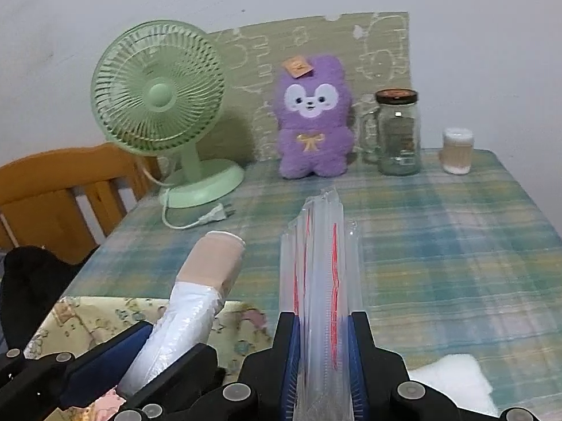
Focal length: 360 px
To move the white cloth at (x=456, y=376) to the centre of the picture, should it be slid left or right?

left

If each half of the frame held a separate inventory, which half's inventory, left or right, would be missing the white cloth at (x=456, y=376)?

left

